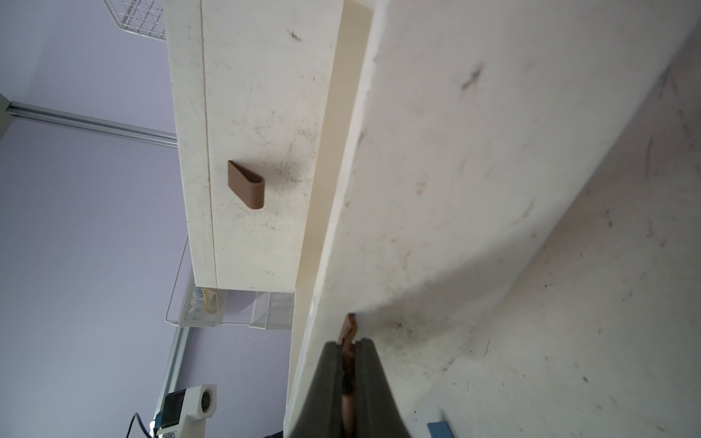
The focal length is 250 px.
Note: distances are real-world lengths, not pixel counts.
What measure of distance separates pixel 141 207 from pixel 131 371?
0.380 metres

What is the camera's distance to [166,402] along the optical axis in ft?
0.929

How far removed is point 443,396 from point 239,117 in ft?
0.976

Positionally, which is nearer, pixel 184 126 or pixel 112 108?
pixel 184 126

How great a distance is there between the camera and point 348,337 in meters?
0.094

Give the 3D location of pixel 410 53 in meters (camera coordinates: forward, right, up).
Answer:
(0.052, 0.014, 0.032)

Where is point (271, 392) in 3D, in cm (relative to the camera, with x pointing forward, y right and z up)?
(63.2, -19.2, -42.6)

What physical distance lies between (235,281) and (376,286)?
7.52 inches

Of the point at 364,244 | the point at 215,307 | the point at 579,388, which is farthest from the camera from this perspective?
the point at 215,307

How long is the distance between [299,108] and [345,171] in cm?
11.5

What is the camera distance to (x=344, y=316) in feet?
0.327

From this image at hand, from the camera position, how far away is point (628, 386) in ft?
0.400

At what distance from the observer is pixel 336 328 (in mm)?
102

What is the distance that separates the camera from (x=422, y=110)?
58 millimetres

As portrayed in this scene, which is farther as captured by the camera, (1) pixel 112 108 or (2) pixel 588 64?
(1) pixel 112 108

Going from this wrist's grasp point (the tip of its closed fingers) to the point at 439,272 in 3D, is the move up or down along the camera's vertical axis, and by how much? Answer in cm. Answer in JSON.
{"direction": "up", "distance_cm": 3.0}

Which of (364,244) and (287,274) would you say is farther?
(287,274)

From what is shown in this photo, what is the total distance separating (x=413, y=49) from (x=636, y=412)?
0.187 m

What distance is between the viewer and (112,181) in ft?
2.205

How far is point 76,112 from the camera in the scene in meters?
0.677

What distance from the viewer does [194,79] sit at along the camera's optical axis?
0.494 ft

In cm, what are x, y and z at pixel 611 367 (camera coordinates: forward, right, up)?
(12.9, 13.9, -7.5)

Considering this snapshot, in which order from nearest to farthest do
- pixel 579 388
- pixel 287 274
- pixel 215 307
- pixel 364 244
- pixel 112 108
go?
1. pixel 364 244
2. pixel 579 388
3. pixel 287 274
4. pixel 215 307
5. pixel 112 108

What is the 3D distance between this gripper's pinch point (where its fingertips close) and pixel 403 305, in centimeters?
2.8

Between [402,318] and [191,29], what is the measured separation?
181 millimetres

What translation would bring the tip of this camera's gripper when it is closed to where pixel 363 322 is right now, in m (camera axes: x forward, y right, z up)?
(0.006, 0.006, 0.009)

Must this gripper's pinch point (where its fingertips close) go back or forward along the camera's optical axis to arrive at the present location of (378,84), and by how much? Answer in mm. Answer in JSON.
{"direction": "back", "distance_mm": 40}
